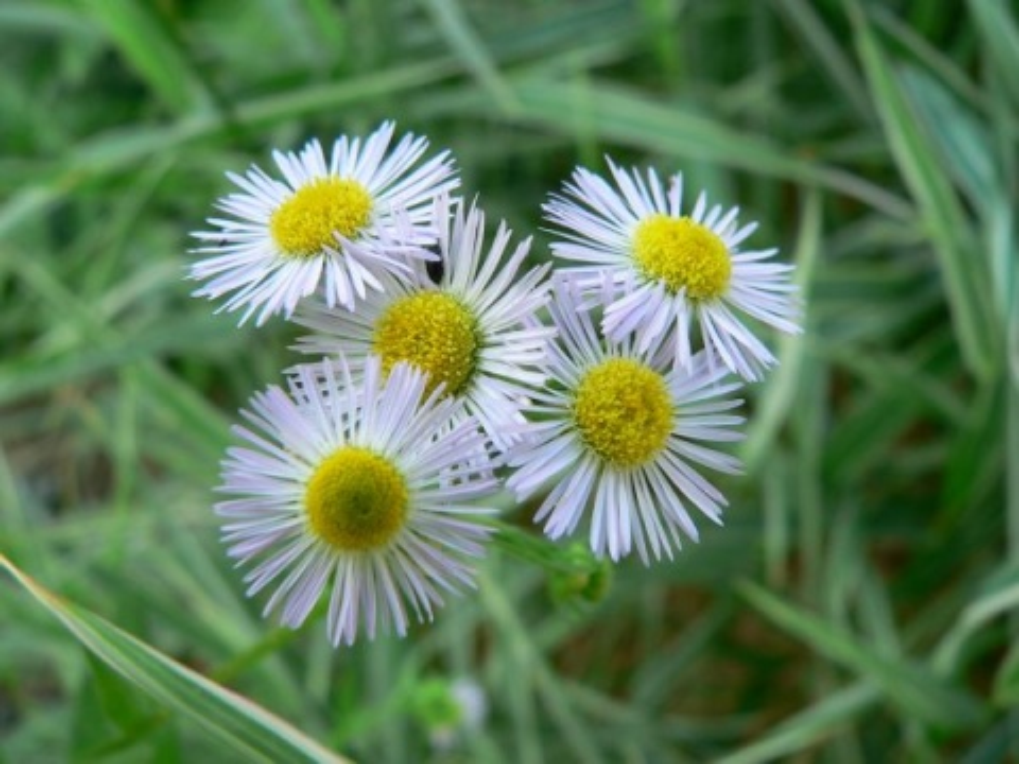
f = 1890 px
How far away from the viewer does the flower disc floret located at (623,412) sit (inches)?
5.0 in
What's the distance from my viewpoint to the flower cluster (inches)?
5.0 in
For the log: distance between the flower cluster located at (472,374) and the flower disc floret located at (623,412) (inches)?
0.4 in
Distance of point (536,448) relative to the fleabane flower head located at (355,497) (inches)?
0.5 in
